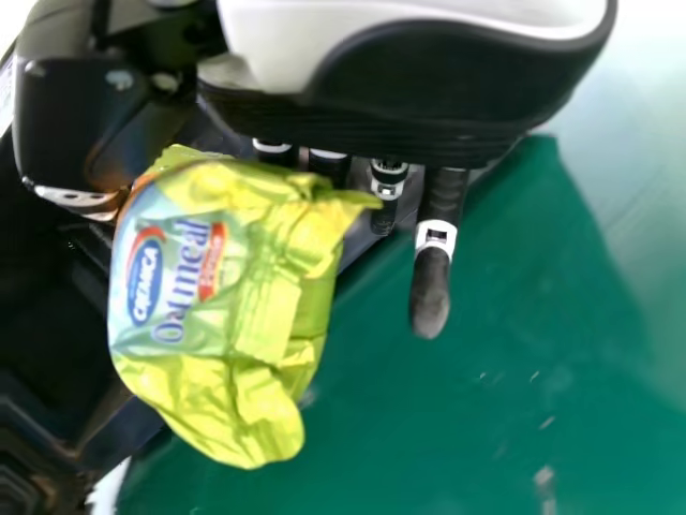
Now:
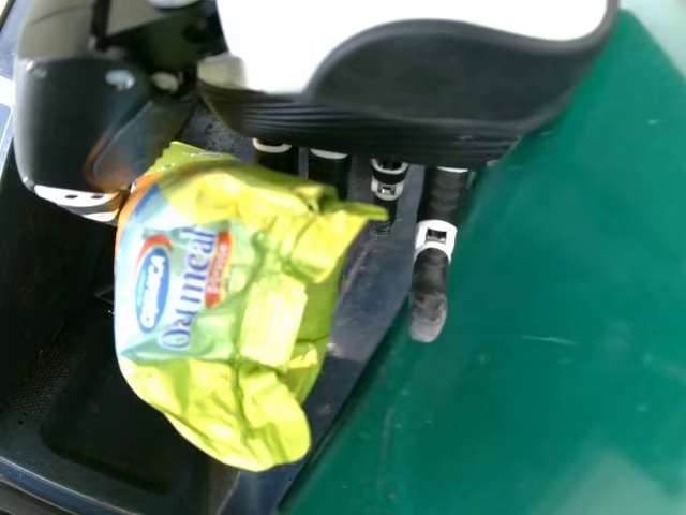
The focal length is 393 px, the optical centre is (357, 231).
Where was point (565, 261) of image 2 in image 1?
[372, 357]
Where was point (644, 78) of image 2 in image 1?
[508, 237]
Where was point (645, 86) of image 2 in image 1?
[504, 244]
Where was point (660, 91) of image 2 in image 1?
[510, 254]
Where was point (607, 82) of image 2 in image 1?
[483, 226]
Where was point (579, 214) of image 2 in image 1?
[400, 325]
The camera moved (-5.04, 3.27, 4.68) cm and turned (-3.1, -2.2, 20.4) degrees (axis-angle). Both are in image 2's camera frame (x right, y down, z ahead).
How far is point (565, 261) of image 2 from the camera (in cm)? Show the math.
Match in image 1: (372, 357)
Lens distortion: too large to triangulate
Depth by eye: about 14.6 cm
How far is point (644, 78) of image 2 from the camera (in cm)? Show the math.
Match in image 1: (508, 237)
Lens distortion: too large to triangulate
Depth by eye: about 13.6 cm
